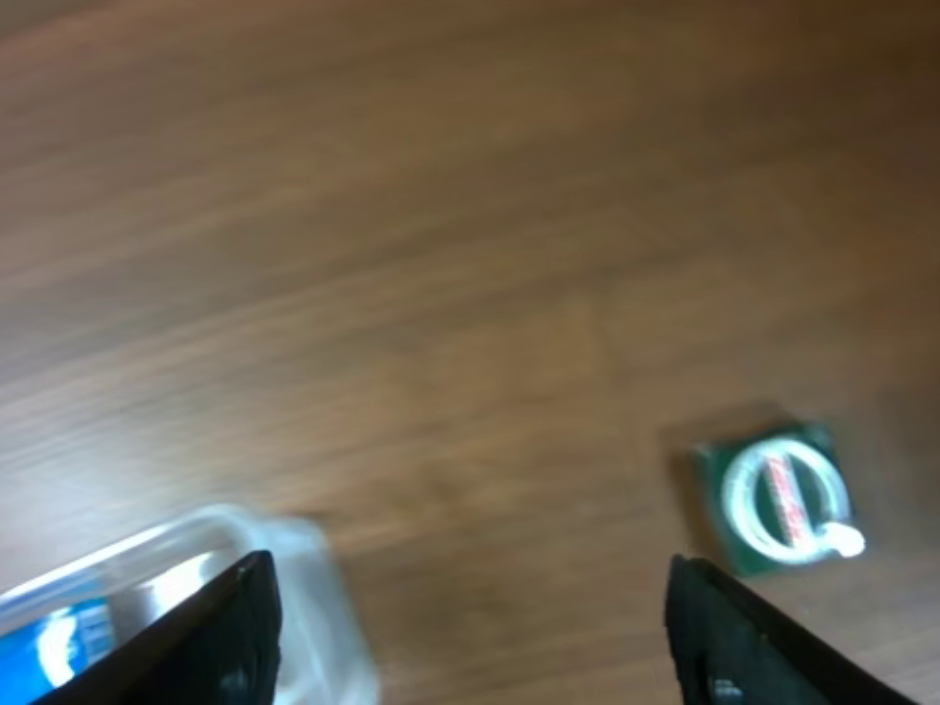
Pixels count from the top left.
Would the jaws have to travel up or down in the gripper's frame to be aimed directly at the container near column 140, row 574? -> down
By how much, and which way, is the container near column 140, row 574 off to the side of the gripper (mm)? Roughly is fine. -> left by 191
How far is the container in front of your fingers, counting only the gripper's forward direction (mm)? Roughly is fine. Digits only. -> 188
